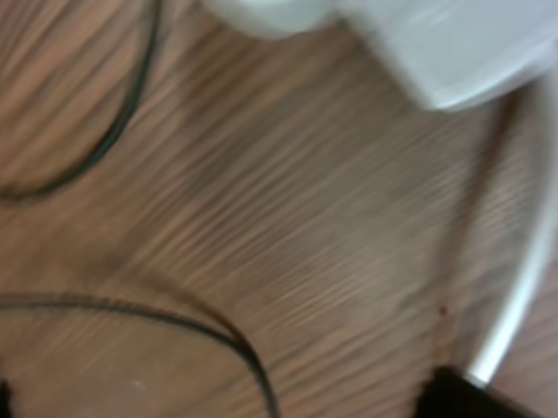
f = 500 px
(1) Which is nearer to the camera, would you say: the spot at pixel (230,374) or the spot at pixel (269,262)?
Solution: Weighing the spot at pixel (230,374) against the spot at pixel (269,262) for camera distance, the nearer is the spot at pixel (269,262).
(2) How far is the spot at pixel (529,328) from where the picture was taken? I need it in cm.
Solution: The photo places the spot at pixel (529,328) at a depth of 20.8 centimetres.
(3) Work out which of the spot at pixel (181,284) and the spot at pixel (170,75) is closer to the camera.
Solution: Of the two, the spot at pixel (181,284) and the spot at pixel (170,75), the one nearest the camera is the spot at pixel (170,75).
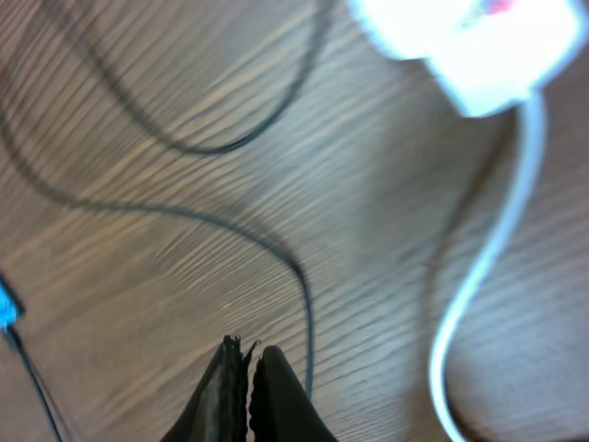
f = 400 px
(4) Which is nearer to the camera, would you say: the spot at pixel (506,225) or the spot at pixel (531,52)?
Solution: Weighing the spot at pixel (506,225) against the spot at pixel (531,52) for camera distance, the nearer is the spot at pixel (531,52).
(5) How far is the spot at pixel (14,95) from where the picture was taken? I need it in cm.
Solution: The photo places the spot at pixel (14,95) at a depth of 29.8 centimetres.
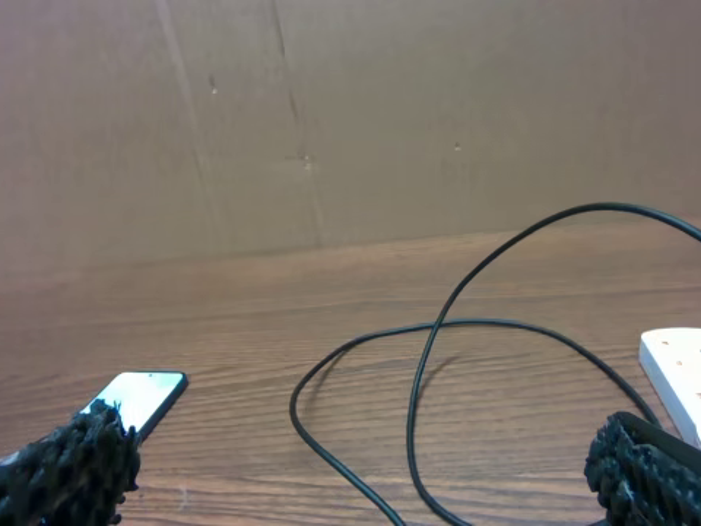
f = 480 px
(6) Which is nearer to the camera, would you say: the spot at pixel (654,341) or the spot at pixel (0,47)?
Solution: Weighing the spot at pixel (654,341) against the spot at pixel (0,47) for camera distance, the nearer is the spot at pixel (654,341).
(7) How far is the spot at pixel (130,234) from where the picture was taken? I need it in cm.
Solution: The photo places the spot at pixel (130,234) at a depth of 70.2 centimetres.
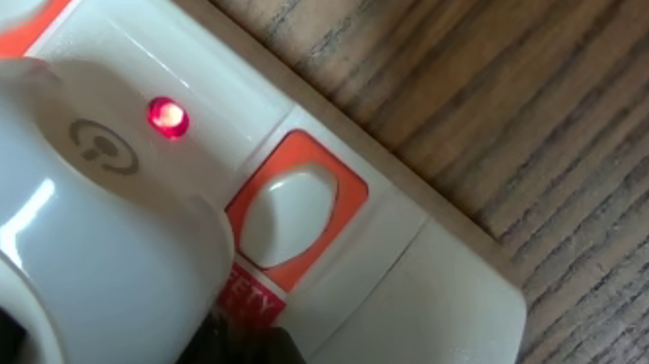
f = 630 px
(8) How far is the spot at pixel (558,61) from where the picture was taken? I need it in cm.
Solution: The photo places the spot at pixel (558,61) at a depth of 11.0 centimetres.
